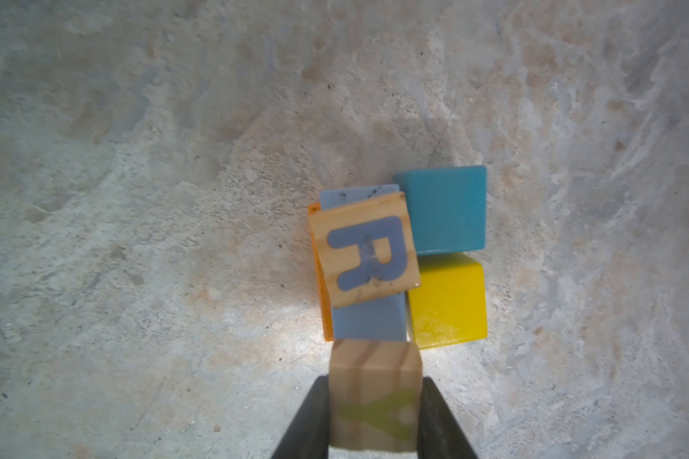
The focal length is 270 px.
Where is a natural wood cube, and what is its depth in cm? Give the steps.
Location: (374, 398)
Opposite edges: (329, 393), (420, 397)
Size in pixels = sqrt((420 - 329)^2 + (397 - 393)^2) = 91 px
Real size ≈ 2.8 cm
Depth = focal length * real size / size in pixels = 270 * 2.8 / 91 = 8.3 cm
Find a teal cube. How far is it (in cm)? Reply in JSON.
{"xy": [447, 209], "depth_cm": 9.7}
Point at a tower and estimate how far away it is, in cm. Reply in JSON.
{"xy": [368, 320], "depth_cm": 10.2}
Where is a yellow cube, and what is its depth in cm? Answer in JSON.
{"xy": [449, 300], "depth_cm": 10.3}
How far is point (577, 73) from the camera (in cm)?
12.1
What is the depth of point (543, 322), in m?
0.14
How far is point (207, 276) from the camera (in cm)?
12.6
